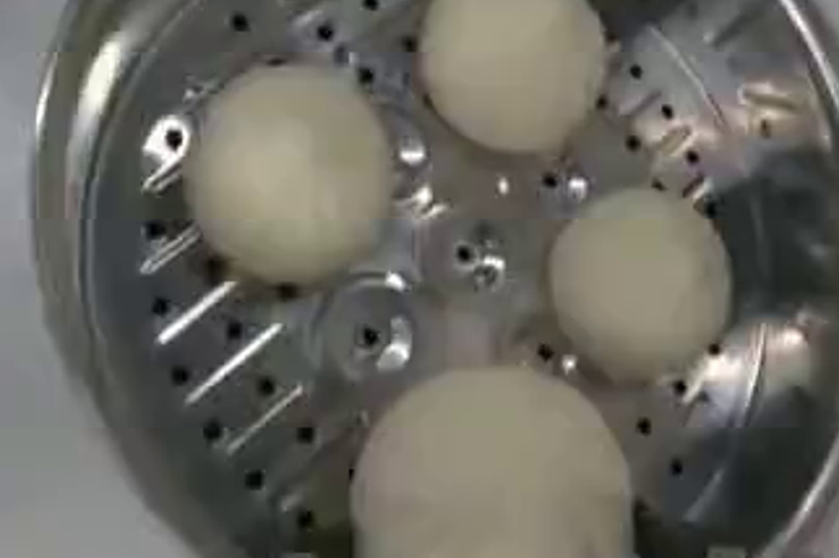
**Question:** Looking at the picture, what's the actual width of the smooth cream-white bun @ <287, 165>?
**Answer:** 0.069 m.

